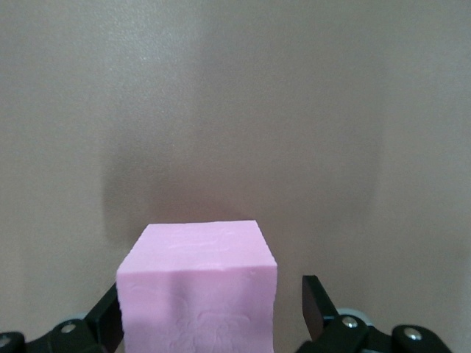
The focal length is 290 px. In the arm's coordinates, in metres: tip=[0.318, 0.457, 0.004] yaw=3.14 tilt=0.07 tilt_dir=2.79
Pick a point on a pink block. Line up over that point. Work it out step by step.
Pink block: pixel (196, 282)
Spot straight below the gripper: (218, 281)
Error right in the picture ~ -0.008 m
Error up in the picture ~ 0.027 m
Picture right, in the arm's axes = (cos(yaw), sin(yaw)) = (cos(3.14), sin(3.14)) = (-1.000, 0.002)
Picture up, in the arm's axes = (-sin(yaw), cos(yaw)) = (-0.002, -1.000)
Move = error right * picture right + error up * picture up = -0.008 * (-1.000, 0.002) + 0.027 * (-0.002, -1.000) = (0.008, -0.027) m
Target = tip + move = (0.318, 0.457) + (0.008, -0.027) = (0.326, 0.430) m
Length of the move = sqrt(0.008**2 + (-0.027)**2) = 0.028 m
Lined up before moving (within 0.02 m)? 0.028 >= 0.02, so no
